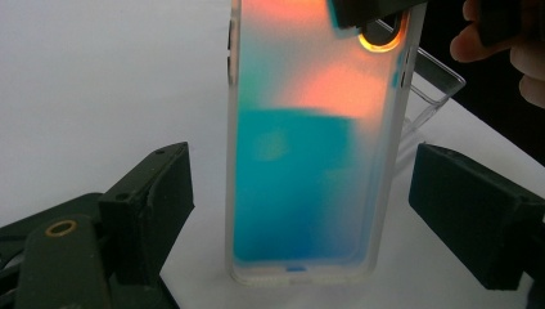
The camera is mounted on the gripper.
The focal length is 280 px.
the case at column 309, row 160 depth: 12 cm
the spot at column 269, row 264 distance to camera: 14 cm
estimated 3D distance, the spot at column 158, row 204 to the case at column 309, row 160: 7 cm
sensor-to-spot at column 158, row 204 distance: 7 cm
